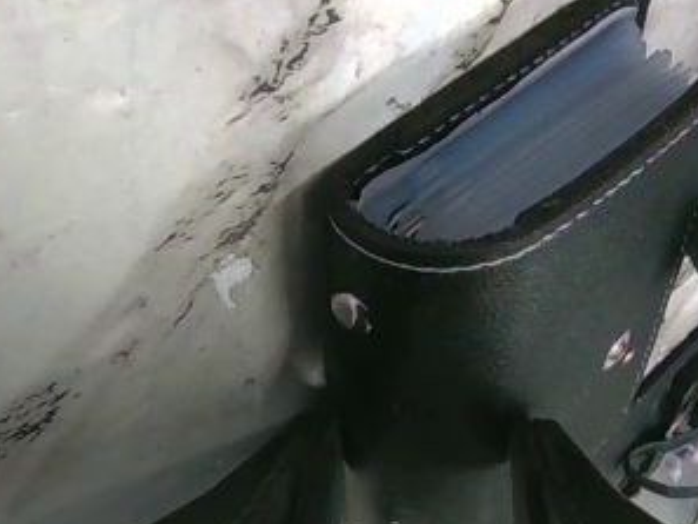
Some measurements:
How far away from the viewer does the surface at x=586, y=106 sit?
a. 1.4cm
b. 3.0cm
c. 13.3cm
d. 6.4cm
c.
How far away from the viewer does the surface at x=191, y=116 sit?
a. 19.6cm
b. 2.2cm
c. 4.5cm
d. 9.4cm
d.
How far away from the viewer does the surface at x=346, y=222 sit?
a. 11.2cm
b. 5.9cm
a.
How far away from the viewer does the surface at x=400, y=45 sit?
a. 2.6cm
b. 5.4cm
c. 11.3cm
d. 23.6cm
c.
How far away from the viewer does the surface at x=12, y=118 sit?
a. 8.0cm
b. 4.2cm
a.
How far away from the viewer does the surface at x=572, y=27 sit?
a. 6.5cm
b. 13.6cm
b.
